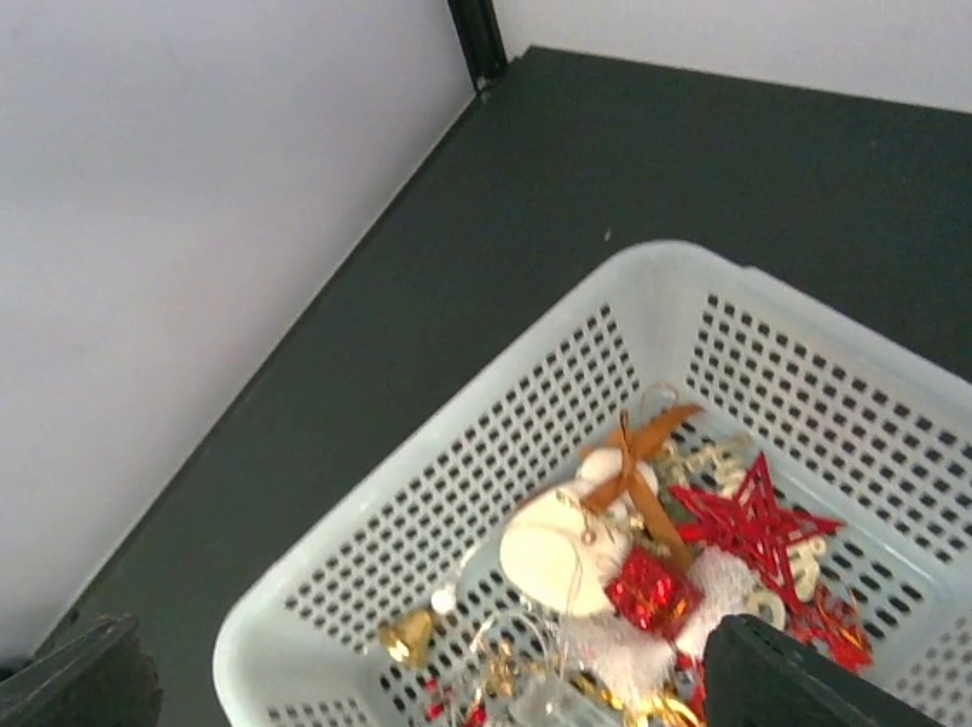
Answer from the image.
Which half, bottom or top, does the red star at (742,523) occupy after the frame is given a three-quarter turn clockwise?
Top.
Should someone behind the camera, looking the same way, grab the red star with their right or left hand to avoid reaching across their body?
Right.
